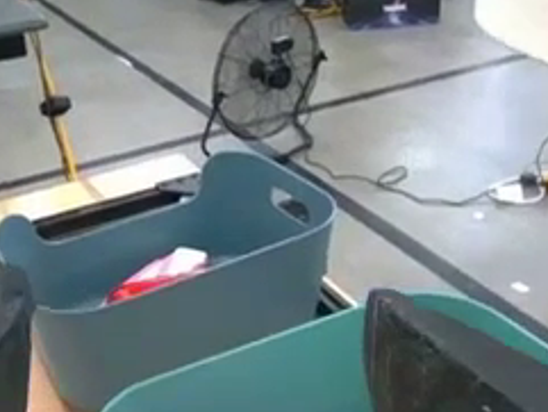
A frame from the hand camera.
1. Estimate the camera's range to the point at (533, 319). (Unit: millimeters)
2089
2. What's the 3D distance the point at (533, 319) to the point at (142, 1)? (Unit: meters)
4.284
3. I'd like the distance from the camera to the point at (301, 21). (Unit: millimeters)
3023
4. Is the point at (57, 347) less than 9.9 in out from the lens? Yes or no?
No
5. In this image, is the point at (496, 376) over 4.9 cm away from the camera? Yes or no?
Yes
